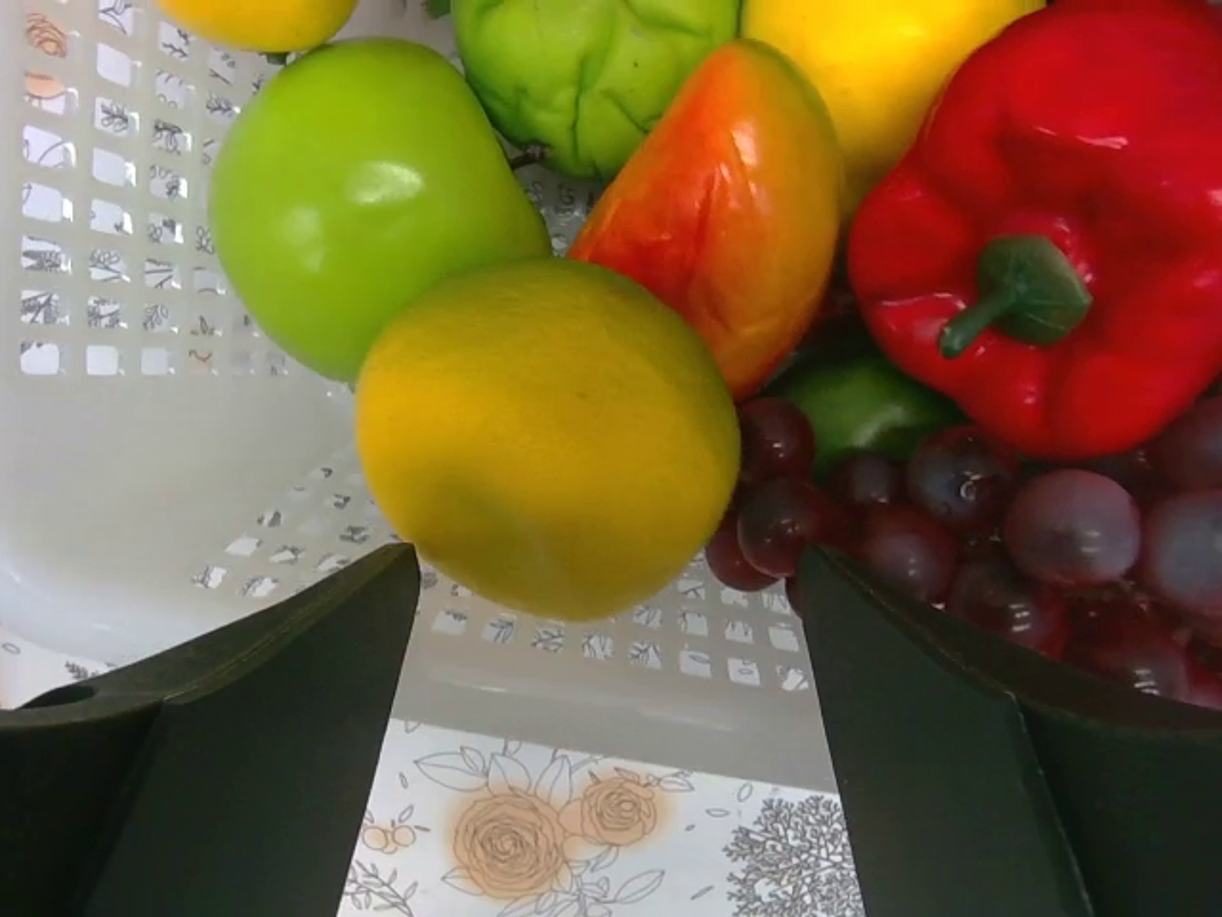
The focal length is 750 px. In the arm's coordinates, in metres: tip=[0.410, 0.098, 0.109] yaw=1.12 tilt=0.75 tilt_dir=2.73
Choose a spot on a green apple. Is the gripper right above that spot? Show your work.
Green apple: at (363, 193)
Going straight down, the gripper lands at: (604, 563)
Error right in the image: about -0.049 m
Error up in the image: about 0.074 m
Image right, in the arm's axes = (cos(yaw), sin(yaw)) = (cos(1.12), sin(1.12)) = (0.436, 0.900)
Image up, in the arm's axes = (-sin(yaw), cos(yaw)) = (-0.900, 0.436)
Move = error right * image right + error up * image up = -0.049 * (0.436, 0.900) + 0.074 * (-0.900, 0.436) = (-0.088, -0.012) m
Goal = tip + move = (0.410, 0.098) + (-0.088, -0.012) = (0.322, 0.086) m
Distance to move = sqrt((-0.088)^2 + (-0.012)^2) = 0.089 m
Lined up (within 0.02 m)? 0.089 >= 0.02, so no
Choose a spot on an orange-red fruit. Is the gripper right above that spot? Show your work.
Orange-red fruit: at (736, 201)
Going straight down, the gripper lands at: (604, 563)
Error right in the image: about 0.026 m
Error up in the image: about 0.073 m
Image right, in the arm's axes = (cos(yaw), sin(yaw)) = (cos(1.12), sin(1.12)) = (0.436, 0.900)
Image up, in the arm's axes = (-sin(yaw), cos(yaw)) = (-0.900, 0.436)
Move = error right * image right + error up * image up = 0.026 * (0.436, 0.900) + 0.073 * (-0.900, 0.436) = (-0.054, 0.055) m
Goal = tip + move = (0.410, 0.098) + (-0.054, 0.055) = (0.356, 0.153) m
Distance to move = sqrt((-0.054)^2 + 0.055^2) = 0.077 m
Lined up (within 0.02 m)? 0.077 >= 0.02, so no
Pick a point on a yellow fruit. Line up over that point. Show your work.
Yellow fruit: at (550, 436)
Going straight down, the gripper lands at: (604, 563)
Error right in the image: about -0.008 m
Error up in the image: about 0.027 m
Image right, in the arm's axes = (cos(yaw), sin(yaw)) = (cos(1.12), sin(1.12)) = (0.436, 0.900)
Image up, in the arm's axes = (-sin(yaw), cos(yaw)) = (-0.900, 0.436)
Move = error right * image right + error up * image up = -0.008 * (0.436, 0.900) + 0.027 * (-0.900, 0.436) = (-0.028, 0.005) m
Goal = tip + move = (0.410, 0.098) + (-0.028, 0.005) = (0.382, 0.103) m
Distance to move = sqrt((-0.028)^2 + 0.005^2) = 0.028 m
Lined up to begin with (within 0.02 m)? 0.028 >= 0.02, so no
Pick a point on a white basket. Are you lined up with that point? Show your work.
White basket: at (193, 499)
Going straight down, the gripper lands at: (604, 563)
Error right in the image: about -0.094 m
Error up in the image: about 0.010 m
Image right, in the arm's axes = (cos(yaw), sin(yaw)) = (cos(1.12), sin(1.12)) = (0.436, 0.900)
Image up, in the arm's axes = (-sin(yaw), cos(yaw)) = (-0.900, 0.436)
Move = error right * image right + error up * image up = -0.094 * (0.436, 0.900) + 0.010 * (-0.900, 0.436) = (-0.050, -0.080) m
Goal = tip + move = (0.410, 0.098) + (-0.050, -0.080) = (0.360, 0.018) m
Distance to move = sqrt((-0.050)^2 + (-0.080)^2) = 0.094 m
Lined up (within 0.02 m)? 0.094 >= 0.02, so no
